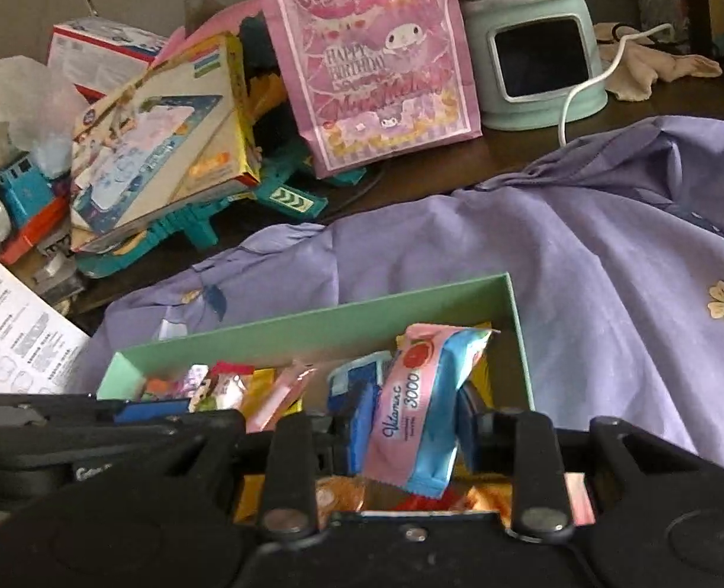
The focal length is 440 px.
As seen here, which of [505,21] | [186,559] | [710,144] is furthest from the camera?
[505,21]

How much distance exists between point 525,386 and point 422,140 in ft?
1.203

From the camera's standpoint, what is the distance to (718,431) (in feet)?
0.641

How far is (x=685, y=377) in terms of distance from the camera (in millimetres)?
228

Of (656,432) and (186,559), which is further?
(656,432)

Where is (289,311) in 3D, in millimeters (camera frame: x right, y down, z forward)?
(-74, 18, 442)

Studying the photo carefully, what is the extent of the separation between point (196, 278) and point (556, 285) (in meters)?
0.409

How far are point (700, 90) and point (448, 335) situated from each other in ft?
1.925

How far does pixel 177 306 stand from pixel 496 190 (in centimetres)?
40.0

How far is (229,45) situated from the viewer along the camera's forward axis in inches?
20.52

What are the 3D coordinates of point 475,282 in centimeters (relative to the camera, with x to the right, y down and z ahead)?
(7.6, -0.8, 29.0)

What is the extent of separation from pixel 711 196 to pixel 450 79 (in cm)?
31.6

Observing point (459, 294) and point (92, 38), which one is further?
point (92, 38)

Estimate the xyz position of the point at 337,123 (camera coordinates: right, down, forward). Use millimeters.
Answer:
(-31, -192, 473)

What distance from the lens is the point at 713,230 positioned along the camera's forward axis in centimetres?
28.5

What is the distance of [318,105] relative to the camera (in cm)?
45.0

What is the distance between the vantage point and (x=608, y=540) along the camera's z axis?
0.046m

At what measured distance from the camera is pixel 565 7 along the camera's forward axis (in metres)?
0.383

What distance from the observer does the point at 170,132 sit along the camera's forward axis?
20.51 inches

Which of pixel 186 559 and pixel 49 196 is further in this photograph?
pixel 49 196

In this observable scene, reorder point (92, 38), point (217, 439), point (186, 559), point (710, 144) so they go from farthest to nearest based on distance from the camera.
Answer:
point (92, 38) → point (710, 144) → point (217, 439) → point (186, 559)

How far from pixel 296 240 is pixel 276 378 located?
0.620 feet

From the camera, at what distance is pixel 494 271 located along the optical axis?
14.32 inches
